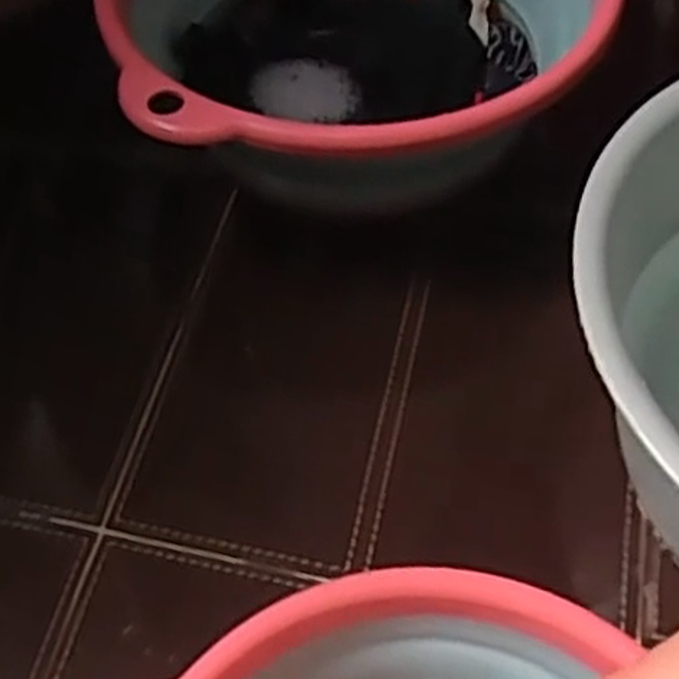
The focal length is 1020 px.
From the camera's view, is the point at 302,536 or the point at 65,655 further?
the point at 302,536

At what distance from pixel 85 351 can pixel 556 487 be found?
18.77 inches

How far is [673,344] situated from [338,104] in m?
0.295

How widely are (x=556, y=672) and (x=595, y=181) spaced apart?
24.9 centimetres

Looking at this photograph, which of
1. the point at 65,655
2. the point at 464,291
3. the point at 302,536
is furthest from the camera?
the point at 302,536

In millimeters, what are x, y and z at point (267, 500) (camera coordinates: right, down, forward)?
(-57, 127, 813)

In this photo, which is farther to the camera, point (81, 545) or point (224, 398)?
point (224, 398)

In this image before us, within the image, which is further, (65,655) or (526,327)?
(526,327)

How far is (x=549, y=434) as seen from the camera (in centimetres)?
76.6

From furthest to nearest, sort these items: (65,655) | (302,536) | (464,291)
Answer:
(302,536), (464,291), (65,655)

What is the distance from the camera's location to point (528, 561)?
2.519ft

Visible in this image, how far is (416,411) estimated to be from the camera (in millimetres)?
761

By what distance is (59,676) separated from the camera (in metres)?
0.551

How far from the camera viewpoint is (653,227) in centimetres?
64.1

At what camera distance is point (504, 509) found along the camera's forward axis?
768 mm

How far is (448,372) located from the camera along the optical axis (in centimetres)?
75.8

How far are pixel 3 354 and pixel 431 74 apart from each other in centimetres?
51.1

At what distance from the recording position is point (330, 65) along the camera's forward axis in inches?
30.09

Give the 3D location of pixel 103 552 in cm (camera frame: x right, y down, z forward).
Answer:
(-13.5, 12.1, 58.7)

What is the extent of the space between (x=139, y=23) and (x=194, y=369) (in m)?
0.260

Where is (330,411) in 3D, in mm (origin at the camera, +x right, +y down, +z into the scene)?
(-8, 55, 798)

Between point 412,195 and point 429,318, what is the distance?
9.1 cm

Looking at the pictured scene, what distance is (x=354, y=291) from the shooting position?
75.4 centimetres
